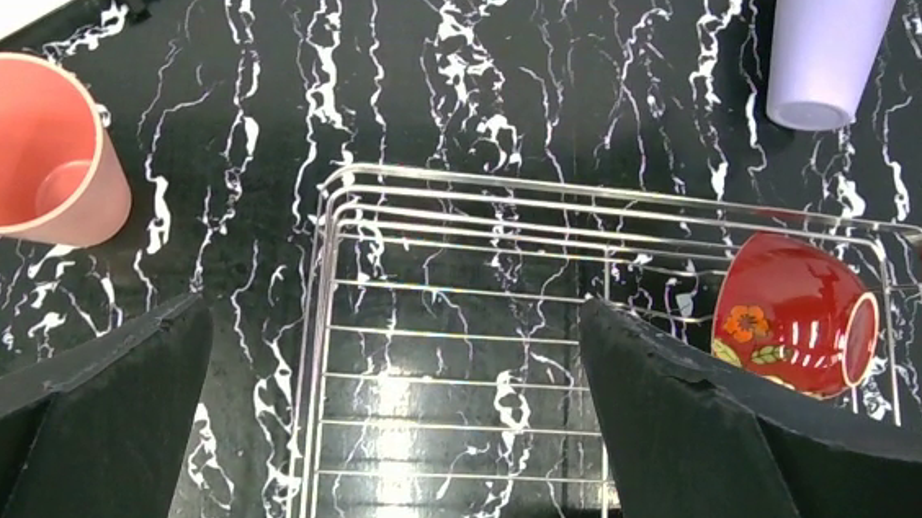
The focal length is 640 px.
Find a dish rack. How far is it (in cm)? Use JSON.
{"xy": [453, 484], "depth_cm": 43.1}
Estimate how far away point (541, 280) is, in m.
0.469
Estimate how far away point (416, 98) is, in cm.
47.6
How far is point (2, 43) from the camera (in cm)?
40.9
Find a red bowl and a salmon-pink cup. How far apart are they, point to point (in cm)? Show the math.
Red bowl: at (793, 321), depth ≈ 37.4 cm
Salmon-pink cup: at (5, 149), depth ≈ 36.4 cm
Gap in the image plane ≈ 47.1 cm
Depth gap = 37.4 - 36.4 = 1.0 cm
Total distance = √(gap in the image plane² + depth gap²) = √(47.1² + 1.0²) = 47.1 cm
